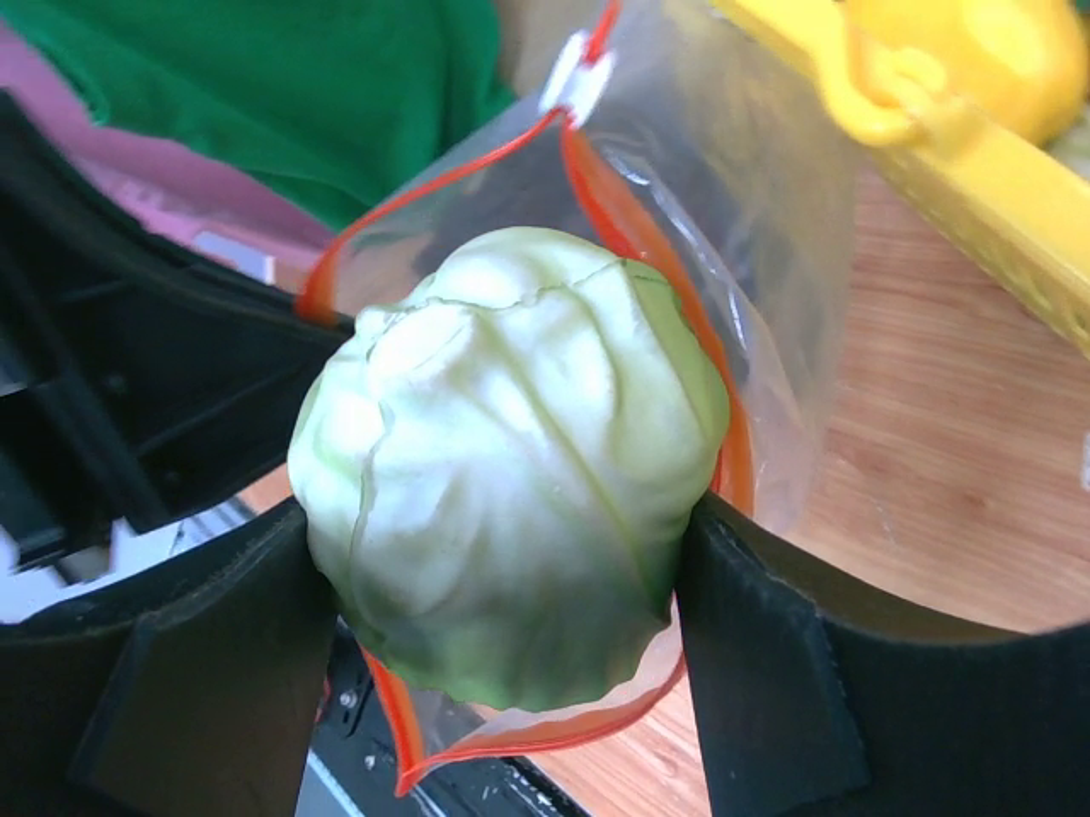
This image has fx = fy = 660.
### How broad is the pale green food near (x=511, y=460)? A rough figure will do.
71 mm

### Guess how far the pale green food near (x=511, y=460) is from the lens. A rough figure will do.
102 mm

